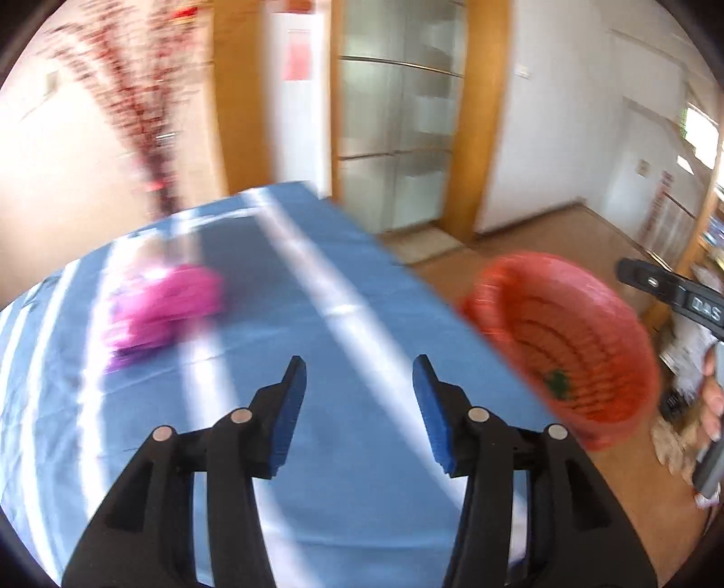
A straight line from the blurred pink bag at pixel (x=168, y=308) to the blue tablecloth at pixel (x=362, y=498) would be 20.3 centimetres long.
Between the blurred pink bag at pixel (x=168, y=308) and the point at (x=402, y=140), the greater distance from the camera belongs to the point at (x=402, y=140).
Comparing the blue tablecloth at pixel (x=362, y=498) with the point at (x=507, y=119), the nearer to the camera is the blue tablecloth at pixel (x=362, y=498).
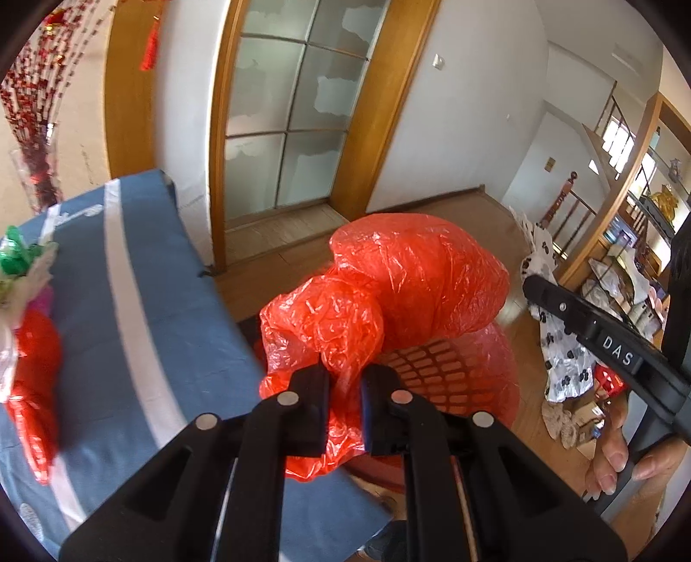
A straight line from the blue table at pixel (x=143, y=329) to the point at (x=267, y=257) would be 120.6 centimetres long.
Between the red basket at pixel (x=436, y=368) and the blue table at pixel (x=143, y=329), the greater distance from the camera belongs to the red basket.
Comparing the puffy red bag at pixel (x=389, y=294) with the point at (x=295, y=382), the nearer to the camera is the point at (x=295, y=382).
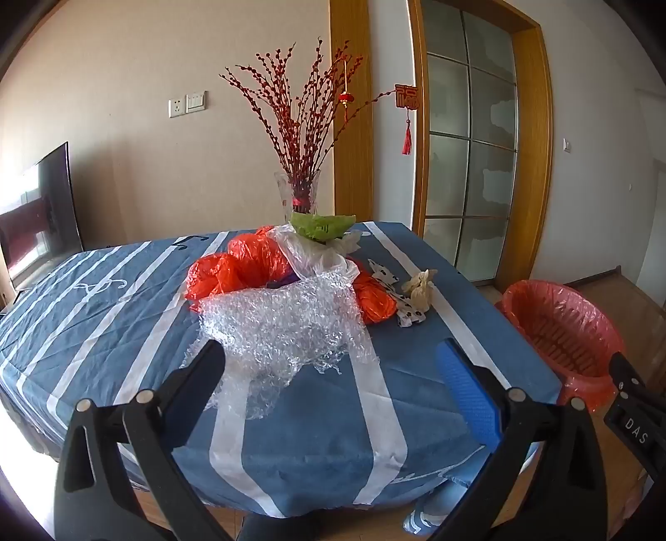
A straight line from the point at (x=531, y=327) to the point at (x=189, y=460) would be 60.6 centimetres long.
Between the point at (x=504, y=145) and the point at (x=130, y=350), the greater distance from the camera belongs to the point at (x=504, y=145).
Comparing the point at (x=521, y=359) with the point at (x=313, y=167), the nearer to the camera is the point at (x=521, y=359).
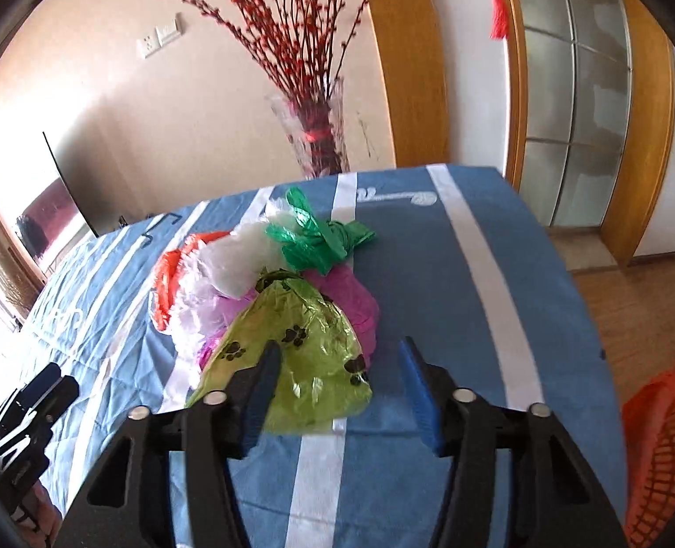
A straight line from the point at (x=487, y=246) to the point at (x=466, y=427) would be 21.3 centimetres long.
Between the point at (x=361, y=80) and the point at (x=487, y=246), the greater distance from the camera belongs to the point at (x=361, y=80).
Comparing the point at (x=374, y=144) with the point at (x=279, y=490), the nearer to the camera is the point at (x=279, y=490).
